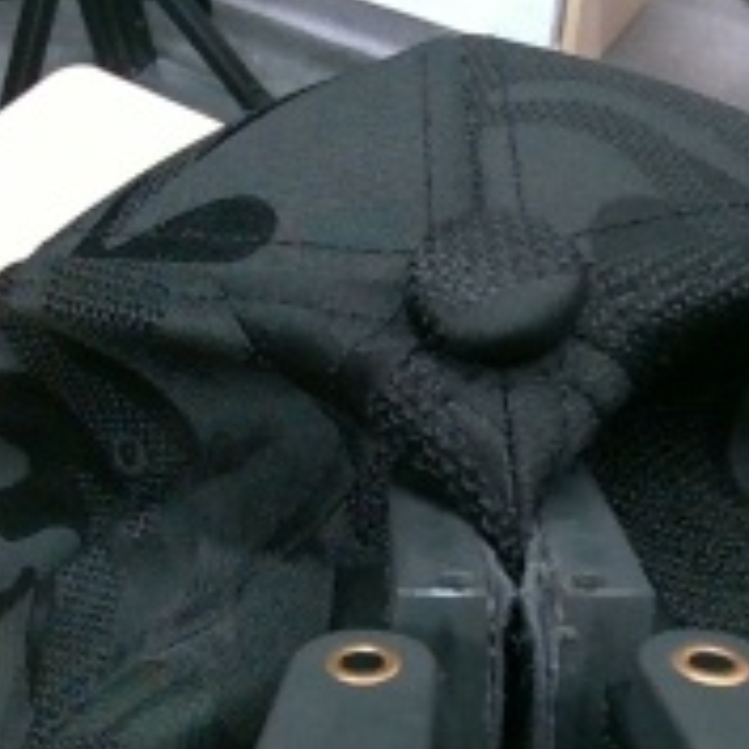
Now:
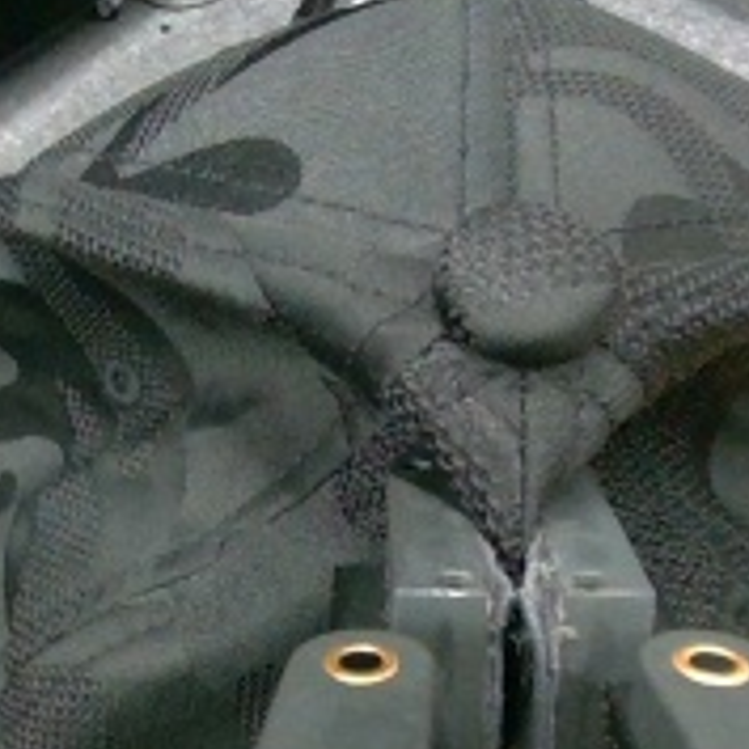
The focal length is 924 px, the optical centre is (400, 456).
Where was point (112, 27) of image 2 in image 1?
out of view
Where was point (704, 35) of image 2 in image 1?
hidden
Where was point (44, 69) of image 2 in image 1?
out of view
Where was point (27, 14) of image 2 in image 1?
out of view
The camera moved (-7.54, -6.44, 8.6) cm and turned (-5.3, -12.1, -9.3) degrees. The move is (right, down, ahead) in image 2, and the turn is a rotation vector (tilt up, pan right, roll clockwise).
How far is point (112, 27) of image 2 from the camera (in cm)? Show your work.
In image 1: out of view, so can't triangulate
Depth ≈ 163.9 cm
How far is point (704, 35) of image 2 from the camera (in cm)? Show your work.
In image 1: hidden, so can't triangulate
Depth ≈ 141.9 cm
